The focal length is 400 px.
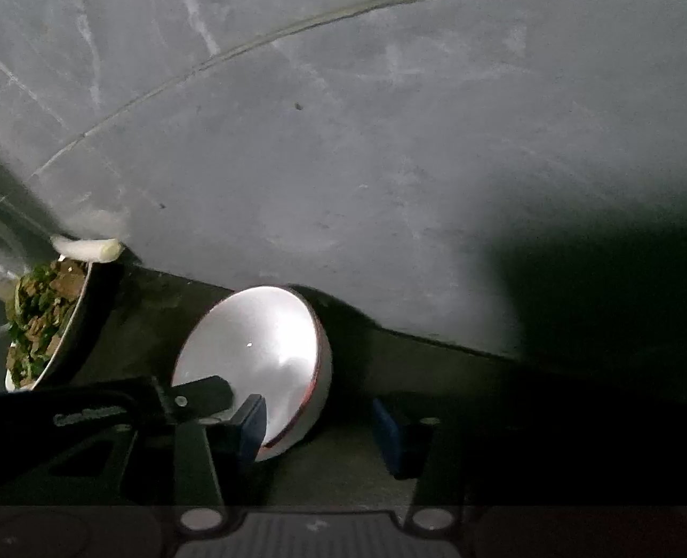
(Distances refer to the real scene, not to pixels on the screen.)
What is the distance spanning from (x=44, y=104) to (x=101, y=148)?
34mm

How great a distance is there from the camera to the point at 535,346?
0.431 feet

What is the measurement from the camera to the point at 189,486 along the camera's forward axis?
0.060 m

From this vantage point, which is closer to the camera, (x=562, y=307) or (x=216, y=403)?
(x=562, y=307)

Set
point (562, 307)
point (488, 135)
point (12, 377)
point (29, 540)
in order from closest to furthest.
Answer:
1. point (29, 540)
2. point (488, 135)
3. point (562, 307)
4. point (12, 377)

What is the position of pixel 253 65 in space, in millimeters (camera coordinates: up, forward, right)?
(44, 72, -18)

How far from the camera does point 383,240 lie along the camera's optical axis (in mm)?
118

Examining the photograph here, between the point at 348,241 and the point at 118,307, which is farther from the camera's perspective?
the point at 118,307

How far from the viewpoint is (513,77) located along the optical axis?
5.1 cm

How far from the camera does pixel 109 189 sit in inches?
7.18

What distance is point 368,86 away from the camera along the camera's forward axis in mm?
67

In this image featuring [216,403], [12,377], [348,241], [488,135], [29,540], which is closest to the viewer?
[29,540]

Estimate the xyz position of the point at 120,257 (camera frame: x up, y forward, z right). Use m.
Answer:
(0.024, 0.340, -0.216)

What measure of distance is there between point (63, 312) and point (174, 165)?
0.281 meters

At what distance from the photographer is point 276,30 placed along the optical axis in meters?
0.061

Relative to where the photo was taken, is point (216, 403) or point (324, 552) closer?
point (324, 552)

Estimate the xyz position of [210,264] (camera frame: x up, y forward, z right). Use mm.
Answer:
(9, 227, -79)

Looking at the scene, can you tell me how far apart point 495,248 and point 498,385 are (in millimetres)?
74

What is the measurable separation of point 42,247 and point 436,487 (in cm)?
71.9

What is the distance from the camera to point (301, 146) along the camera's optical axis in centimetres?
9.3

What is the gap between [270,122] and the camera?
8.8cm

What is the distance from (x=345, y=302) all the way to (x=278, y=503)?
0.100m
